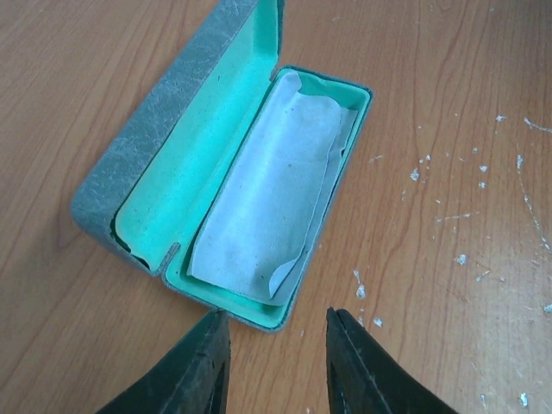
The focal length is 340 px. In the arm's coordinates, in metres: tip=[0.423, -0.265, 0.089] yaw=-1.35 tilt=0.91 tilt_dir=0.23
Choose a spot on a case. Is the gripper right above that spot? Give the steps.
Case: at (233, 72)
Spot straight below the gripper: (281, 352)
Error right in the image ≈ -0.026 m
Error up in the image ≈ 0.147 m
Image right, in the arm's axes = (cos(yaw), sin(yaw)) = (cos(-1.35), sin(-1.35)) = (0.219, -0.976)
Image up, in the arm's axes = (-sin(yaw), cos(yaw)) = (0.976, 0.219)
Move = error right × image right + error up × image up = -0.026 × (0.219, -0.976) + 0.147 × (0.976, 0.219) = (0.138, 0.058) m
New position = tip + move = (0.423, -0.265) + (0.138, 0.058) = (0.561, -0.207) m
Distance to move = √(0.138² + 0.058²) = 0.150 m
Lined up (within 0.02 m)? 0.150 ≥ 0.02, so no
